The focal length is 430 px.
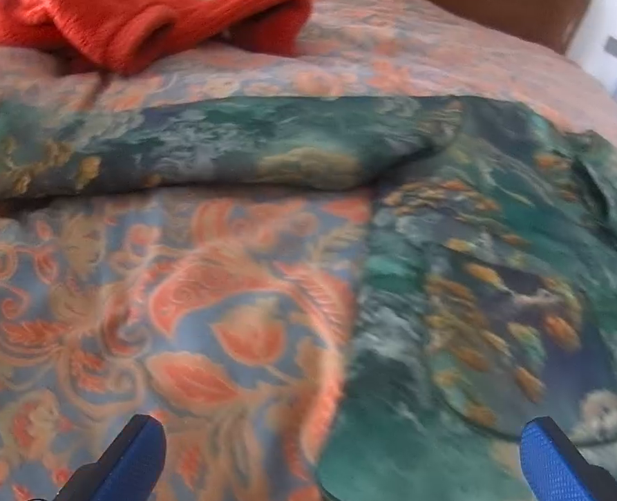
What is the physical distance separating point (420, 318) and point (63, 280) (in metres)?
0.213

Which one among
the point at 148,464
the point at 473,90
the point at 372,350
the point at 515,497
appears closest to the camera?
the point at 148,464

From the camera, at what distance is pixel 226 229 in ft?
0.944

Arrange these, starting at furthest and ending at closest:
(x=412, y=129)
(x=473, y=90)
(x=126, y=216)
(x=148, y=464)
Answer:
(x=473, y=90) > (x=412, y=129) > (x=126, y=216) > (x=148, y=464)

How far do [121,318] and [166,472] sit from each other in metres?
0.096

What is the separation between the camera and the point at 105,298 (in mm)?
233

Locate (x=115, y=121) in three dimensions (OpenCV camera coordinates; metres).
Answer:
(-0.173, -0.118, 0.342)

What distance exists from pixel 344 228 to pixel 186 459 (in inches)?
7.64

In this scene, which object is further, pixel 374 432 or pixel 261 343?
pixel 261 343

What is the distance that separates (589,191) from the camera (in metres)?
0.401

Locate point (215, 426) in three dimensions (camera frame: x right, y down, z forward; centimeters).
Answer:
(-4.6, 8.3, 18.7)

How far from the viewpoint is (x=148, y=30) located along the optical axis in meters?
0.438

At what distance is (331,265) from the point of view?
0.907ft

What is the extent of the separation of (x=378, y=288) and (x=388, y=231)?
2.41 inches

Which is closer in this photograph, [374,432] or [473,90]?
[374,432]

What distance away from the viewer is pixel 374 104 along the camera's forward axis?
449mm

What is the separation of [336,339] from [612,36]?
7.396ft

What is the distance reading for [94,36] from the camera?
0.431 m

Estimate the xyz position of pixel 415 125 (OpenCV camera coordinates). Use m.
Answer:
(0.110, -0.134, 0.424)

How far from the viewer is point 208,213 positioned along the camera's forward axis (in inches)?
11.57

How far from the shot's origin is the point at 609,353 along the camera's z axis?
21.7 cm

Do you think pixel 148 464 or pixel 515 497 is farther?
pixel 515 497

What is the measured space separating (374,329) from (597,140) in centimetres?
57.4
